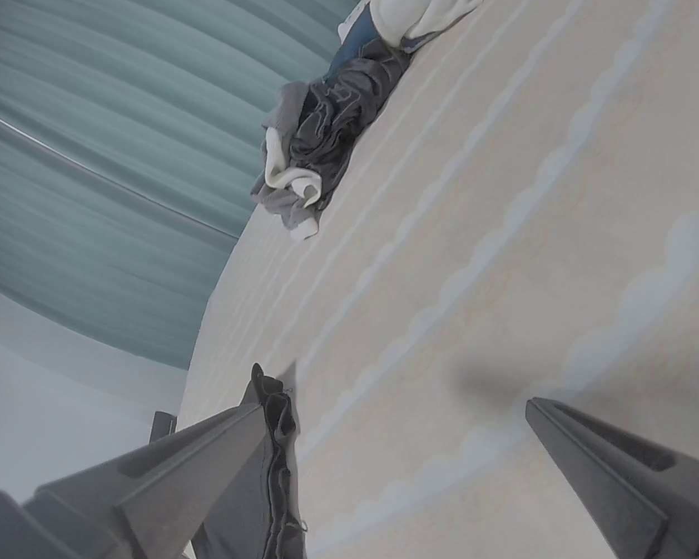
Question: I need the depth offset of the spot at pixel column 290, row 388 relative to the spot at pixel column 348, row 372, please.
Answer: Something like 74 millimetres.

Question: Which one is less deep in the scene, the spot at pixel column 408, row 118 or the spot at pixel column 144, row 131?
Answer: It's the spot at pixel column 408, row 118.

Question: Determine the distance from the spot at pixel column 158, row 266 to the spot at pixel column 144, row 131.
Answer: My estimate is 919 millimetres.

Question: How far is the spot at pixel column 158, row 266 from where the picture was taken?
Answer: Estimated at 1873 millimetres.

